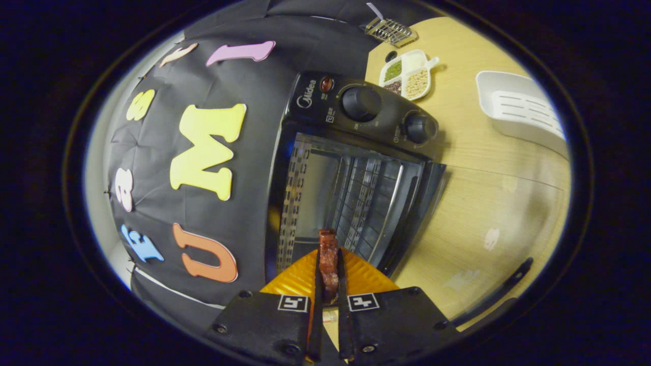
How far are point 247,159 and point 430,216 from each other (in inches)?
19.66

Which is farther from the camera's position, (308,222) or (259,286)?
(259,286)

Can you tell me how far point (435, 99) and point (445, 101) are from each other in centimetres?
2.3

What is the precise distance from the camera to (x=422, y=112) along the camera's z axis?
149 mm

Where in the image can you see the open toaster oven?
[351,173]

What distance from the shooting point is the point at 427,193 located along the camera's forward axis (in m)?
0.171

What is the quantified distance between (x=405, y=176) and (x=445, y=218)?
8.6 centimetres

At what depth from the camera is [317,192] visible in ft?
1.233

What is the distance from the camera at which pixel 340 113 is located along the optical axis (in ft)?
0.393

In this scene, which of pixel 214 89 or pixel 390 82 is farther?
pixel 214 89

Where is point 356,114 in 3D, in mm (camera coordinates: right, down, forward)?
(22, -67, 122)

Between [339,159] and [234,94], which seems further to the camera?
[234,94]

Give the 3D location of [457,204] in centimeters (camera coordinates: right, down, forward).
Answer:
(15.9, 2.7, 15.6)

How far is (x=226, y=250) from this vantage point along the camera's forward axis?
0.459 metres

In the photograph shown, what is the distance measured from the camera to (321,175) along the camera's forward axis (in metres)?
0.368

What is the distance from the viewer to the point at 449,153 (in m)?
0.177

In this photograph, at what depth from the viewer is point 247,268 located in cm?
47.9

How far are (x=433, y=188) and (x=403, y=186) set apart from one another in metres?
0.039
